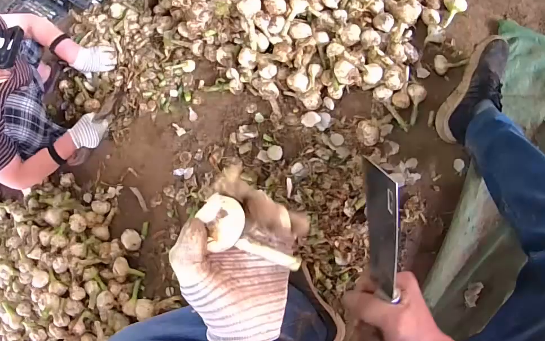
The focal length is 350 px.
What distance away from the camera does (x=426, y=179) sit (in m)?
0.711

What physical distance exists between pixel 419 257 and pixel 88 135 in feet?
2.902

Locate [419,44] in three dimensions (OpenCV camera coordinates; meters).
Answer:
(0.358, -0.290, 0.733)

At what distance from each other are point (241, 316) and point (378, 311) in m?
0.123

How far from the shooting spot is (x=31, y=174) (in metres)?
0.798

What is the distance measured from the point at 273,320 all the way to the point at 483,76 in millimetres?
642

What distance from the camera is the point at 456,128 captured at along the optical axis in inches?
25.28

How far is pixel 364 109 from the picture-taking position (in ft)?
2.549

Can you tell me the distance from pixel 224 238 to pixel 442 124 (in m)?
0.582

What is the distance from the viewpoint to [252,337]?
27.4cm

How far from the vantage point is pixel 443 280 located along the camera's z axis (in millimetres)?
636

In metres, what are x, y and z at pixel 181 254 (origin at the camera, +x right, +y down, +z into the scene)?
(-0.068, 0.064, 0.251)

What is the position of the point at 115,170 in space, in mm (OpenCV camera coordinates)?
(-461, -1, 950)

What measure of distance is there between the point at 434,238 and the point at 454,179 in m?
0.131

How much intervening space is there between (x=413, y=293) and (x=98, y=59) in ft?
3.357

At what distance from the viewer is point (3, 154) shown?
0.727 metres

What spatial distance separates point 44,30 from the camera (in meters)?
0.827

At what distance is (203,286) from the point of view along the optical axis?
258 mm
